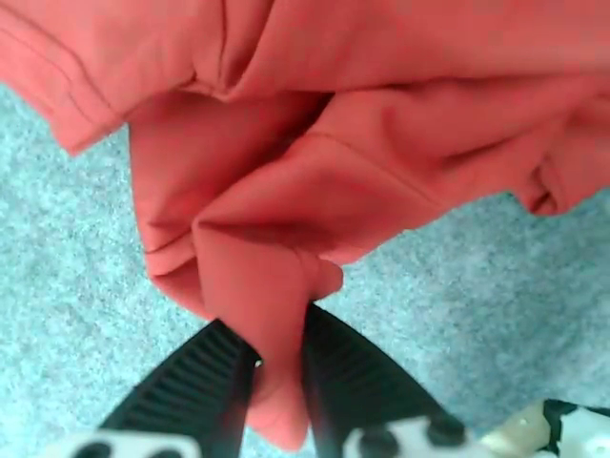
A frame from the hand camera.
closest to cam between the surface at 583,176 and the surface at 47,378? the surface at 583,176
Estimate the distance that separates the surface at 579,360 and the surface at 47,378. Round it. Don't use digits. twenty-two centimetres
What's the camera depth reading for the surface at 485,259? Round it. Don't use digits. sixteen centimetres
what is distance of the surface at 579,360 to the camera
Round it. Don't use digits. seventeen centimetres
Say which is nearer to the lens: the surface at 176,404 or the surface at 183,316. the surface at 176,404
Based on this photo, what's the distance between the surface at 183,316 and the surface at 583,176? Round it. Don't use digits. fourteen centimetres
